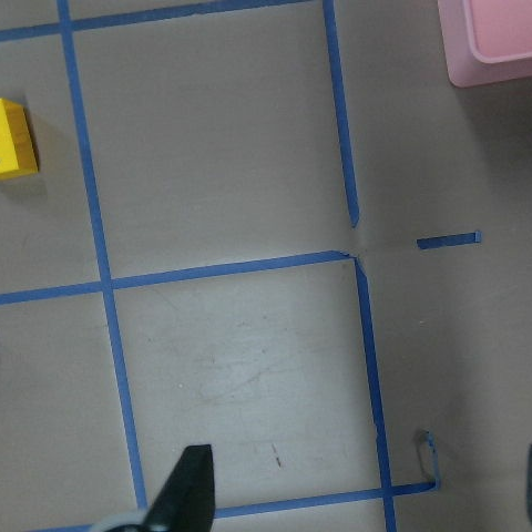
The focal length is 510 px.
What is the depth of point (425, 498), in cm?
50.7
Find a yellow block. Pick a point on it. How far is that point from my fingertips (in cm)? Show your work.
Where the fingertips would meet: at (374, 452), depth ≈ 16.0 cm
Yellow block: at (6, 140), depth ≈ 44.4 cm
Forward = object depth - fingertip depth = 44.4 - 16.0 = 28.4 cm
Right of the fingertips ≈ -29.7 cm
Down from the fingertips ≈ -16.8 cm
Straight-line distance = sqrt(forward^2 + right^2 + down^2) = sqrt(28.4^2 + (-29.7)^2 + (-16.8)^2) = 44.4 cm
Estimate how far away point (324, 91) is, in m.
0.472
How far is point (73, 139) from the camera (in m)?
0.475
